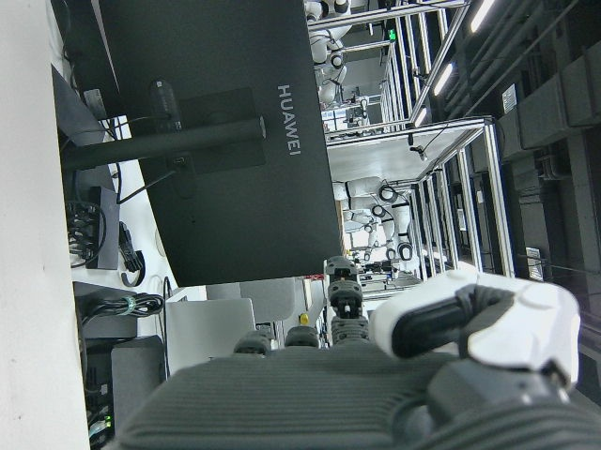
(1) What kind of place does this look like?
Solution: An indoor robotics lab or workshop
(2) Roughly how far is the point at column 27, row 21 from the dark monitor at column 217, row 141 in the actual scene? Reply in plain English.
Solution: About 276mm.
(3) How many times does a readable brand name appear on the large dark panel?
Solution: Just one
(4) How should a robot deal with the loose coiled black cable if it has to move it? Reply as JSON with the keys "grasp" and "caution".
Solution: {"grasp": "pinch the coiled bundle gently and lift it as one piece", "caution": "do not pull hard, as it may be plugged in or tangled with other cables"}
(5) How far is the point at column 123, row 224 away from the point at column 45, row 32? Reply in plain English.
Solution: Best guess: 361mm.
